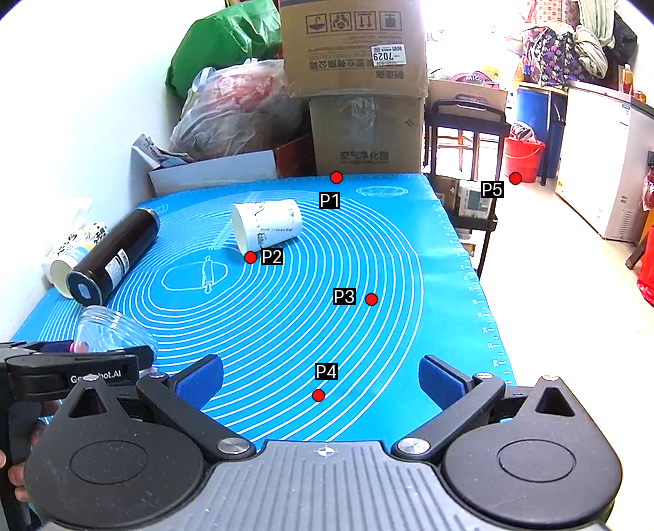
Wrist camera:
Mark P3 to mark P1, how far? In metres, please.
0.387 metres
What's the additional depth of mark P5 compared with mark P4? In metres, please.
1.612 metres
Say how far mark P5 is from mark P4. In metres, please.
2.295 metres
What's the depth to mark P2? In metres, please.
0.388 metres
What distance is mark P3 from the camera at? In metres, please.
0.305 metres
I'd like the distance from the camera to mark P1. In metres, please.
0.608 metres
